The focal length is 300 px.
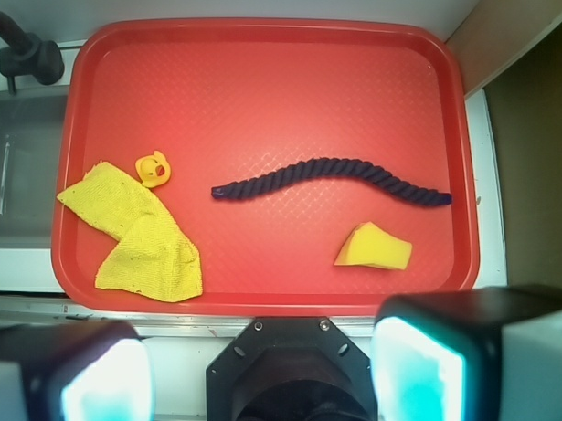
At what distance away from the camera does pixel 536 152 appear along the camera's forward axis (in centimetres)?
27.7

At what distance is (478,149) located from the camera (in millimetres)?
327

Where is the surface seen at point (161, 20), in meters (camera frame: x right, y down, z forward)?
(-0.126, -0.202, 0.306)

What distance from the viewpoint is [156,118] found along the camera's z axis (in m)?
0.301

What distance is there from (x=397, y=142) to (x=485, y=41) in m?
0.126

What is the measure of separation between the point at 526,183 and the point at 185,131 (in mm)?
343

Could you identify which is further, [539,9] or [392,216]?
[392,216]

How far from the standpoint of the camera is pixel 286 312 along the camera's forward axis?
27.5 cm

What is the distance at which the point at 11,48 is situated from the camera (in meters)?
0.255

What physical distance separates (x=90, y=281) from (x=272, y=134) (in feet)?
0.753

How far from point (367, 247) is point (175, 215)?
18.2 centimetres

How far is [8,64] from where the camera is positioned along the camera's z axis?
0.262m

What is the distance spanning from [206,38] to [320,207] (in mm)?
217

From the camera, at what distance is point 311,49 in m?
0.323

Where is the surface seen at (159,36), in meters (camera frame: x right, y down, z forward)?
(-0.129, -0.187, 0.309)

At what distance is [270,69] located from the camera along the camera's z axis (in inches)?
12.46

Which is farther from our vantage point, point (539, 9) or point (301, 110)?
point (301, 110)

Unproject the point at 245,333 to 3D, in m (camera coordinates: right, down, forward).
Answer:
(-0.031, 0.110, 0.264)

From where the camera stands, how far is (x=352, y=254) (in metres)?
0.267

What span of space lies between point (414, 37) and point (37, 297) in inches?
18.80

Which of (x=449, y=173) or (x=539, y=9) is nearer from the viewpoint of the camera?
(x=539, y=9)
